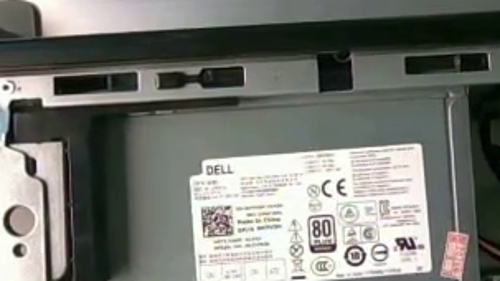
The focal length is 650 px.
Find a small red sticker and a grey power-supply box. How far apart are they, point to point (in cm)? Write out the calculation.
Small red sticker: at (457, 245), depth ≈ 21.5 cm
Grey power-supply box: at (306, 219), depth ≈ 21.5 cm
Offset across the image ≈ 5.1 cm
Depth offset = 21.5 − 21.5 = 0.0 cm
Distance = √(offset across the image² + depth offset²) = √(5.1² + 0.0²) = 5.1 cm
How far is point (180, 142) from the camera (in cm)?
21.5
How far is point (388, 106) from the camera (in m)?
0.217
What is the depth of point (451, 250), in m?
0.215
